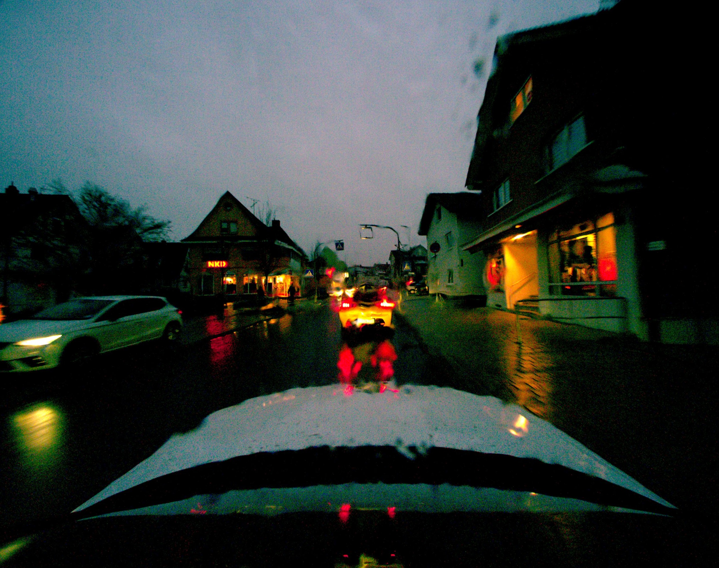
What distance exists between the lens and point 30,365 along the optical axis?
482cm

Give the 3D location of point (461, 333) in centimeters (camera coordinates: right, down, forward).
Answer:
(277, 143, 763)

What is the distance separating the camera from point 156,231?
13467 millimetres

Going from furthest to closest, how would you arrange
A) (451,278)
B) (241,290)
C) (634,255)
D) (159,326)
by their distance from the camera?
(241,290), (451,278), (159,326), (634,255)

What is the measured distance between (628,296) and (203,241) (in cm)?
3550

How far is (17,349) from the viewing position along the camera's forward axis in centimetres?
478

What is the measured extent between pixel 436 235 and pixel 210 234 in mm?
25879

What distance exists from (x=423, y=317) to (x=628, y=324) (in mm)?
6751

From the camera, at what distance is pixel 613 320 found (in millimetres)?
6483

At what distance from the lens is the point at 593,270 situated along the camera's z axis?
707cm

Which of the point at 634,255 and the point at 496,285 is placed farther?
the point at 496,285

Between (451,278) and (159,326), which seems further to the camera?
(451,278)

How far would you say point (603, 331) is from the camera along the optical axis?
21.7 feet

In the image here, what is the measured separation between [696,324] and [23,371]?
13505 mm

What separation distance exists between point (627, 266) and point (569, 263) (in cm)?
210

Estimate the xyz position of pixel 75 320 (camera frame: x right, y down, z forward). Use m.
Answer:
(-5.94, 0.77, 5.53)

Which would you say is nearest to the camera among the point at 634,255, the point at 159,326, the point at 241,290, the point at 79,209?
the point at 634,255

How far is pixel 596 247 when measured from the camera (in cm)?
694

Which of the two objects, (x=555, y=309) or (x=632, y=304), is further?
(x=555, y=309)

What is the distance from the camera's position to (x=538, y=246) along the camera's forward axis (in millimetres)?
9030

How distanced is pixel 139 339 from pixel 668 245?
497 inches

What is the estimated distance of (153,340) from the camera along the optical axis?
7.33 m

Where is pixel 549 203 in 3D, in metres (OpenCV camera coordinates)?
(4.86, -2.04, 7.06)
